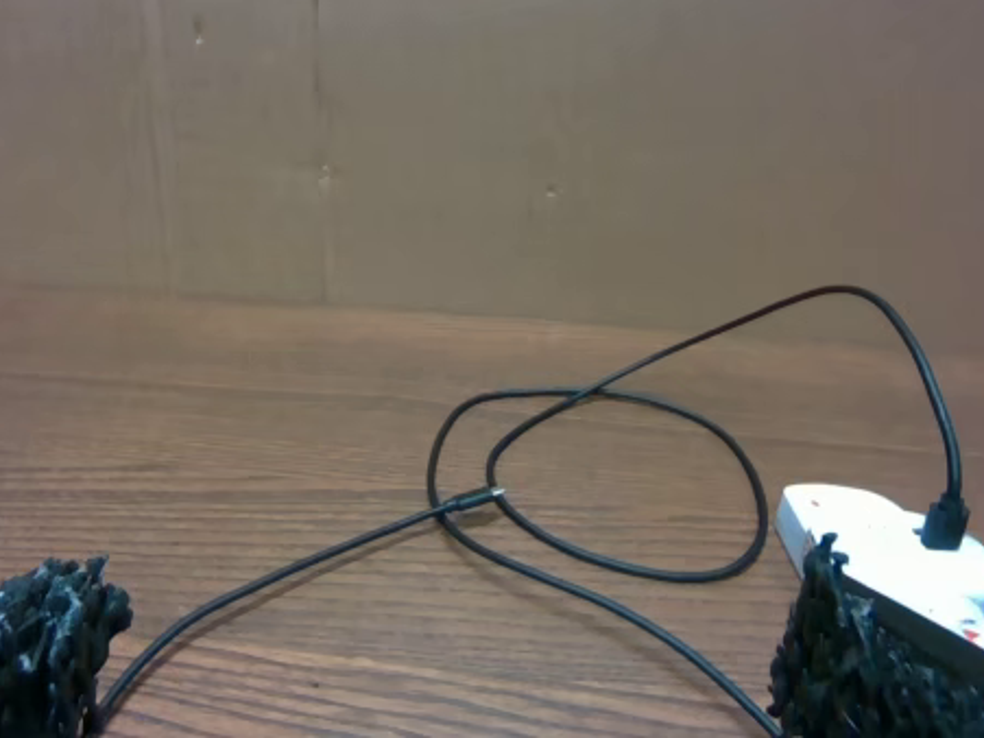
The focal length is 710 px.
- As the camera sees it, are both 'the gripper isn't right of the white adapter' and 'the white adapter isn't left of the gripper' true?
= yes
- To slide the connector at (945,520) to the nearest side edge of the photo, which way should it move, left or right?
= right
- Is the connector most distant from the right or left edge of the photo?
= left
